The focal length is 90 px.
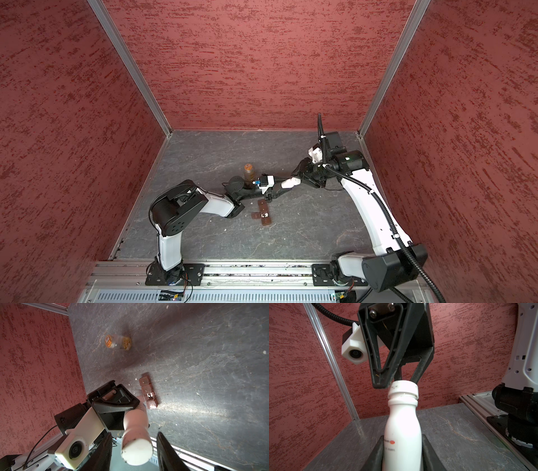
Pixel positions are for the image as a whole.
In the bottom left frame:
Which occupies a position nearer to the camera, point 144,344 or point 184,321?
point 184,321

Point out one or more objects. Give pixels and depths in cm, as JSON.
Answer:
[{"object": "box", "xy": [145, 388], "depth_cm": 35.1}]

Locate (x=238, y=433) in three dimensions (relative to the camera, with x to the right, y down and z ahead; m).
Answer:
(0.261, 0.113, 0.233)

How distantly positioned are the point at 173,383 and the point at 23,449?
854mm

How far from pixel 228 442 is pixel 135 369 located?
0.345m

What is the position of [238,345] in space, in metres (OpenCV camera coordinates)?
(0.227, -0.079, 0.202)

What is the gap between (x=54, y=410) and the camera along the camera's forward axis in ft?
2.090

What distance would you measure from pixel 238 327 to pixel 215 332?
0.037 m

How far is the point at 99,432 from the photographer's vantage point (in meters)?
0.187

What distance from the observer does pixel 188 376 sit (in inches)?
10.80

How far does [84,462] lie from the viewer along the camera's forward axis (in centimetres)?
34.3

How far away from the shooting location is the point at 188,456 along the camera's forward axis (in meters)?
0.325

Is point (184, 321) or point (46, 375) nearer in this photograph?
point (184, 321)

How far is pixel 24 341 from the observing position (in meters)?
0.536

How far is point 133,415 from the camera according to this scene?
12.0 cm

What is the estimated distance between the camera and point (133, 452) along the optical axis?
0.307 feet

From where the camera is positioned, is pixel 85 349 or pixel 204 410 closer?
pixel 204 410

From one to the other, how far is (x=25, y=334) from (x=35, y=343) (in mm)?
54
